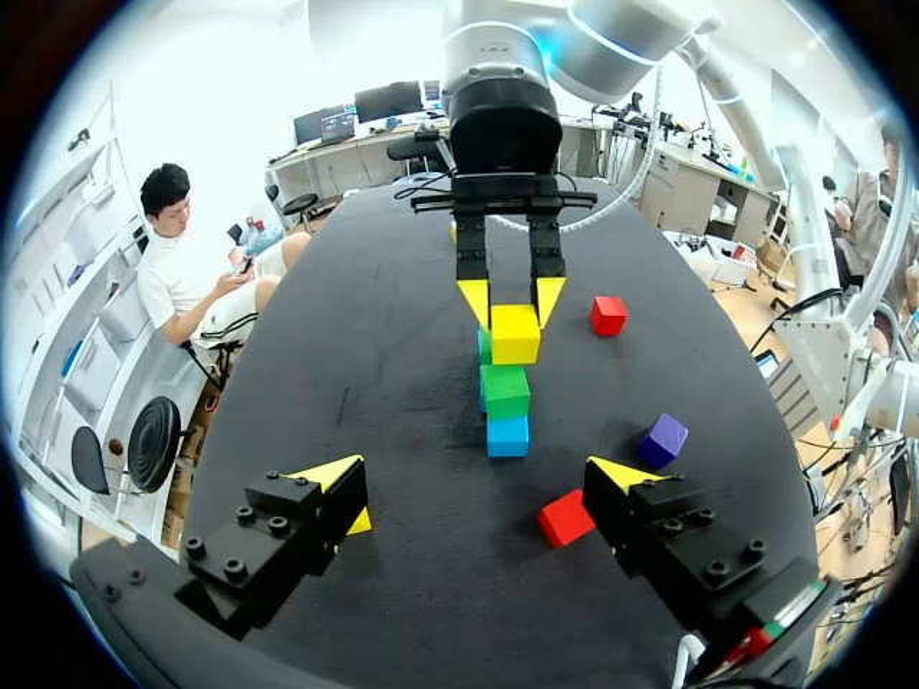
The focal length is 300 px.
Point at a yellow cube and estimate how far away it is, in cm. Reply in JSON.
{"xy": [514, 323], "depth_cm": 19.6}
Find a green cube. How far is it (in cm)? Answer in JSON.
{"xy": [506, 386], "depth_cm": 20.4}
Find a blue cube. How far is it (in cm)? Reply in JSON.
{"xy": [509, 434], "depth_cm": 21.1}
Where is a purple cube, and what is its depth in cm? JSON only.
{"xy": [665, 438], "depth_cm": 19.6}
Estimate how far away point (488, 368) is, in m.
0.215
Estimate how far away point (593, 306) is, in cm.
31.1
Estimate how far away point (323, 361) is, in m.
0.305
